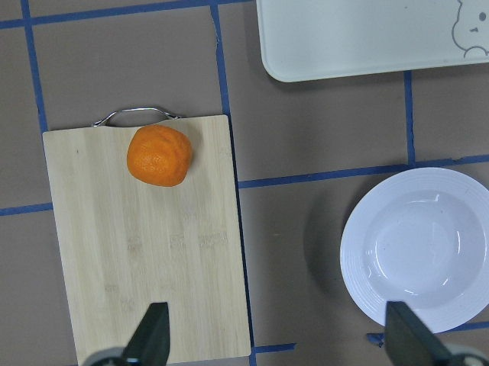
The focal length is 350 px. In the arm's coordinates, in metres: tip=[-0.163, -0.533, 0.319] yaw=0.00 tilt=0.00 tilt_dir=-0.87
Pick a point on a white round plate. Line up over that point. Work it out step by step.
White round plate: pixel (419, 245)
Going straight down, the gripper lands at: (255, 201)
Gap right in the picture ≈ 0.223 m
Gap up in the picture ≈ -0.063 m
Picture right, in the arm's axes = (cos(yaw), sin(yaw)) = (cos(0.00), sin(0.00)) = (1.000, 0.000)
Picture up, in the arm's axes = (-sin(yaw), cos(yaw)) = (0.000, 1.000)
Move = gap right · picture right + gap up · picture up = 0.223 · (1.000, 0.000) + (-0.063) · (0.000, 1.000) = (0.223, -0.063) m
Goal = tip + move = (-0.163, -0.533) + (0.223, -0.063) = (0.060, -0.596) m
Length of the move = √(0.223² + (-0.063)²) = 0.232 m
Already lined up (within 0.02 m)? 0.232 ≥ 0.02, so no
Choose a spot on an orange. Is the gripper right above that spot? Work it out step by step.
Orange: pixel (158, 155)
Going straight down, the gripper lands at: (255, 201)
Gap right in the picture ≈ -0.110 m
Gap up in the picture ≈ 0.065 m
Picture right, in the arm's axes = (cos(yaw), sin(yaw)) = (cos(0.00), sin(0.00)) = (1.000, 0.000)
Picture up, in the arm's axes = (-sin(yaw), cos(yaw)) = (0.000, 1.000)
Move = gap right · picture right + gap up · picture up = -0.110 · (1.000, 0.000) + 0.065 · (0.000, 1.000) = (-0.110, 0.065) m
Goal = tip + move = (-0.163, -0.533) + (-0.110, 0.065) = (-0.273, -0.468) m
Length of the move = √((-0.110)² + 0.065²) = 0.128 m
Lined up (within 0.02 m)? 0.128 ≥ 0.02, so no
